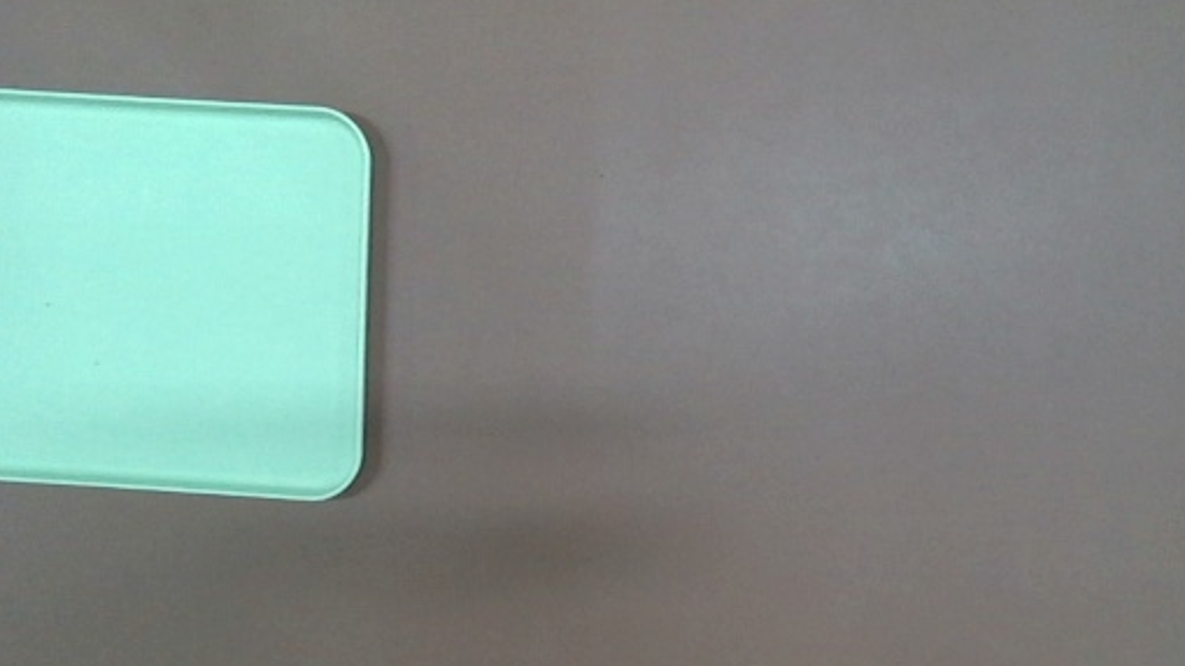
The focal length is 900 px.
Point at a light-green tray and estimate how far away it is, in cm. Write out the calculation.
Location: (152, 259)
Endpoints: (135, 487), (157, 101)
Span in pixels = √((157 - 135)² + (487 - 101)²) = 387 px
Physical span ≈ 26.5 cm
Distance = focal length × physical span / span in pixels = 900 × 26.5 / 387 = 61.6 cm
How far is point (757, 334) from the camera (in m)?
0.61
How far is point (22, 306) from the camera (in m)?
0.61
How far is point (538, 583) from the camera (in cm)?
62.8
